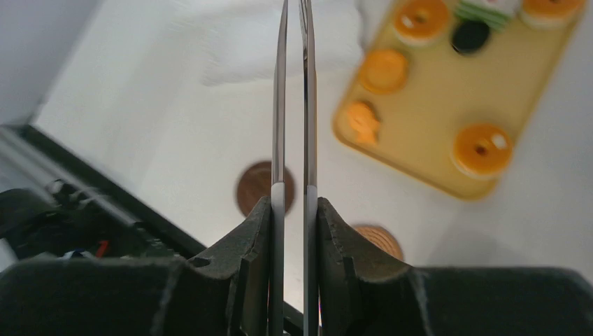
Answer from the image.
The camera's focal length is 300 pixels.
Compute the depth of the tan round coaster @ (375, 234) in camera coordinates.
About 15.5in.

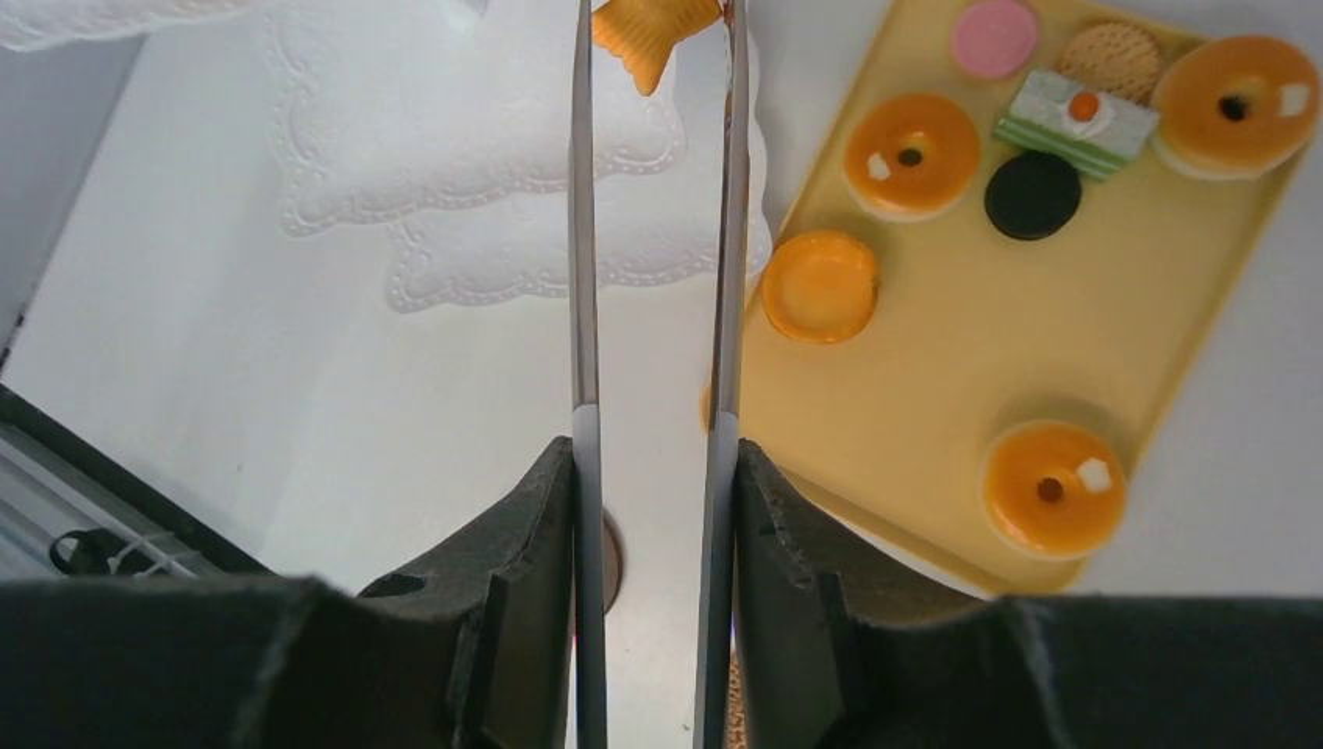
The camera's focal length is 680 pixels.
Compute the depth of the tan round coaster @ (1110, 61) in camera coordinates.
About 13.8in.

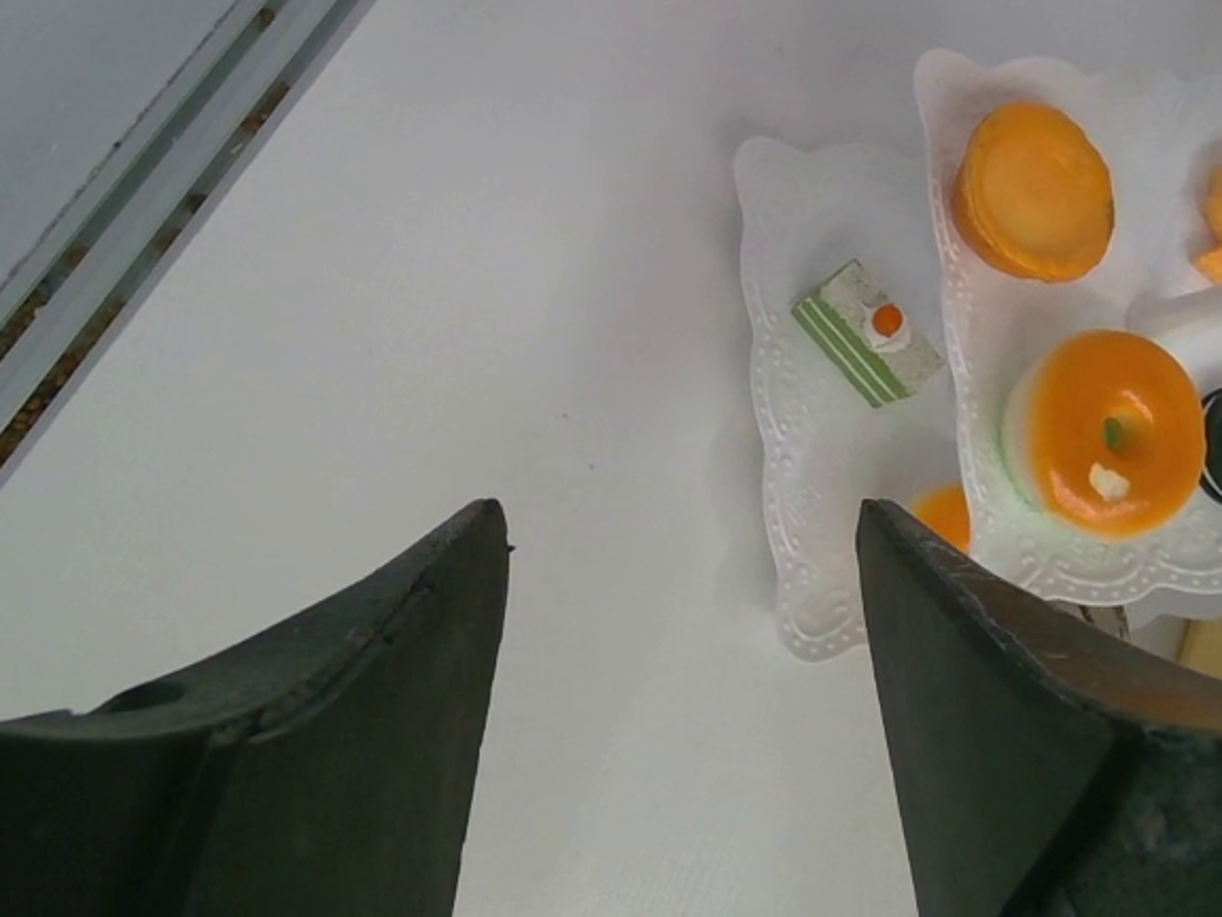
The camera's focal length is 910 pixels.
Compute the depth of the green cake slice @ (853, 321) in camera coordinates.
About 16.5in.

